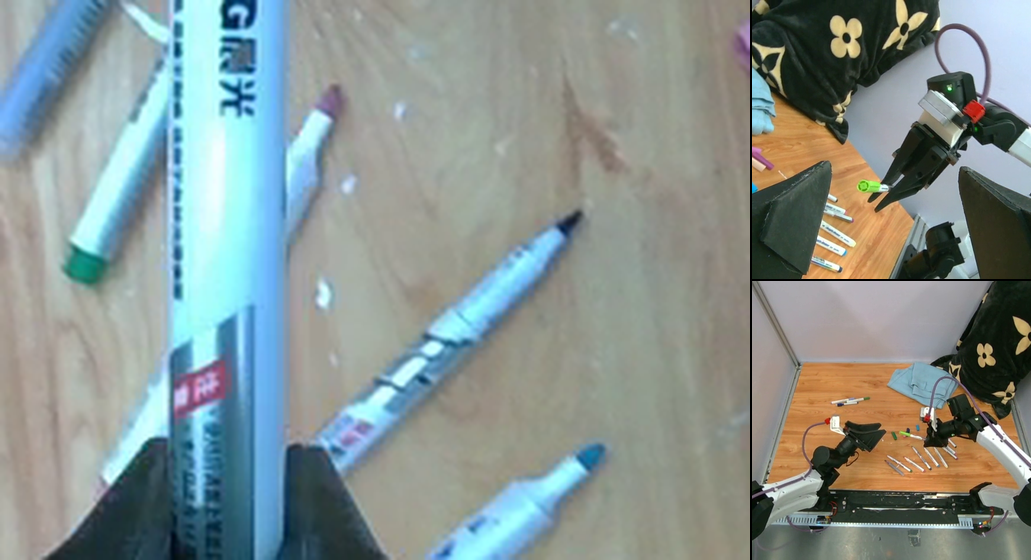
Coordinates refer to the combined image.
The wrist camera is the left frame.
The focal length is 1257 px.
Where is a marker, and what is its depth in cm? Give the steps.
Position in the image: (226, 291)
Edge pixels: (169, 234), (288, 234)
Apparent size = 288 − 169 = 119 px
Real size ≈ 1.0 cm
Depth = focal length × real size / apparent size = 1257 × 1.0 / 119 = 10.6 cm
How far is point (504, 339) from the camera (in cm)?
29.1
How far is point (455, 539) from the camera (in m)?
0.283
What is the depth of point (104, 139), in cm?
30.6
